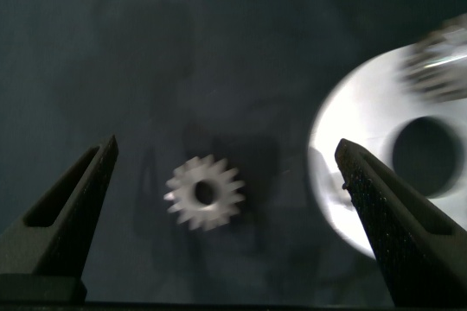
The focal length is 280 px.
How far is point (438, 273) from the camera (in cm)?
6.6
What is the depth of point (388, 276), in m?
0.088
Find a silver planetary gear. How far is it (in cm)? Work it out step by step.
Position in the image: (201, 172)
Endpoints: (192, 159), (216, 226)
Span in the image = sqrt((216 - 192)^2 + (226 - 159)^2) = 71 px
True span: about 4.1 cm
Distance = focal length * true span / span in the image = 280 * 4.1 / 71 = 16.2 cm
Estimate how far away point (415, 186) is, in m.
0.173
